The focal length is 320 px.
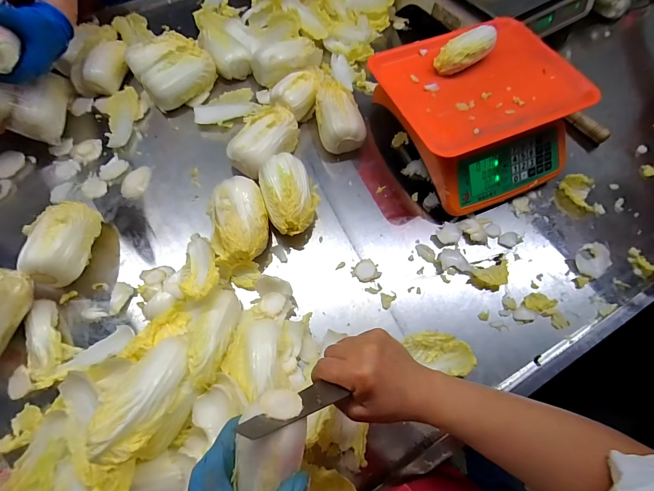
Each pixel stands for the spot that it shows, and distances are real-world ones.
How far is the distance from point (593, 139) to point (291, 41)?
0.587 metres

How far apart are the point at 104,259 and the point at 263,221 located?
0.262m

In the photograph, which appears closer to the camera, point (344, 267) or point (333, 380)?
point (333, 380)

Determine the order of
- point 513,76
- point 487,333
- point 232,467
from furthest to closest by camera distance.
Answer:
1. point 513,76
2. point 487,333
3. point 232,467

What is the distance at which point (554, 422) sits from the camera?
0.918ft

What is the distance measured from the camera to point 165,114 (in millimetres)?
614

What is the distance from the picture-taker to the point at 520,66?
52.2 cm

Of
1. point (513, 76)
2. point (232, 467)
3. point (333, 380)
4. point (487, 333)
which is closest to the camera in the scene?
point (232, 467)

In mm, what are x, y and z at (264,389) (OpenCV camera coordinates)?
(-74, 170, 380)

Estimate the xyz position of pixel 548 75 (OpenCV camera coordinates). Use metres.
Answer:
(0.353, -0.270, 0.512)

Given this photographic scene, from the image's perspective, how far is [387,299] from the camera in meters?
0.475

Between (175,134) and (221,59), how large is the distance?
172mm

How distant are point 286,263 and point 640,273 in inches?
20.86

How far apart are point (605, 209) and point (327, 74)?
547mm

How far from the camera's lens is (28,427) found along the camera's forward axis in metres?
0.377

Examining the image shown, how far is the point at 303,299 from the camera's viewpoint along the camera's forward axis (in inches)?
18.64

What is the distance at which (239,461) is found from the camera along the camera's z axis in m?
0.243

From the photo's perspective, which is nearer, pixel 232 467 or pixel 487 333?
pixel 232 467

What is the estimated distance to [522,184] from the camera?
523 millimetres

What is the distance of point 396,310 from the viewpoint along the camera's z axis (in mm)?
469

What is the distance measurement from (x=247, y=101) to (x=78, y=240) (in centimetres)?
36.9

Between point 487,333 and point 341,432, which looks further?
point 487,333

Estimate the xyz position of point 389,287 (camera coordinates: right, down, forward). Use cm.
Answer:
(9.3, 6.4, 48.2)
